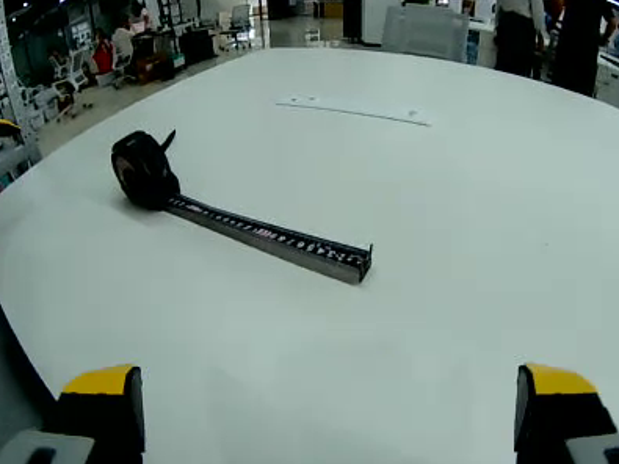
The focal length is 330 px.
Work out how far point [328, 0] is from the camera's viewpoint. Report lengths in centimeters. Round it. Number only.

507

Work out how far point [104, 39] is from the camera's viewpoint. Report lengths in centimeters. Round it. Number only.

402

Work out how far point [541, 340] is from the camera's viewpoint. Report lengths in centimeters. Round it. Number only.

20

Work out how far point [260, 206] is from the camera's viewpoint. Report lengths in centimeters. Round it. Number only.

36

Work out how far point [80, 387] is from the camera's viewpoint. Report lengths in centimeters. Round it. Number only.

7

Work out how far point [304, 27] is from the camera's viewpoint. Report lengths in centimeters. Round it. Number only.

511

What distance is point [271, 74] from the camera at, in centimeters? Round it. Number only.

82

